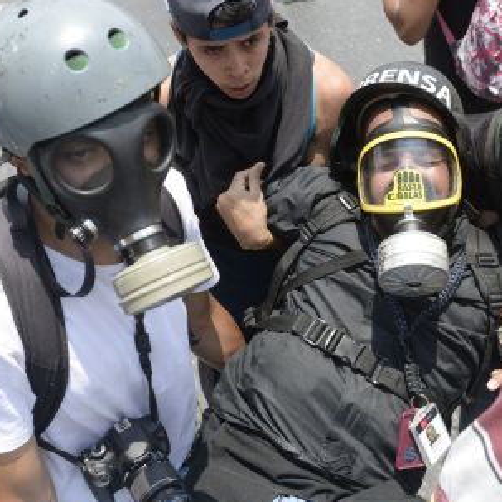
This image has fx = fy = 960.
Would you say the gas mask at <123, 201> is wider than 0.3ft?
Yep
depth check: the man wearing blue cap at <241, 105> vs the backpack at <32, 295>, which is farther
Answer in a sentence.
The man wearing blue cap is deeper.
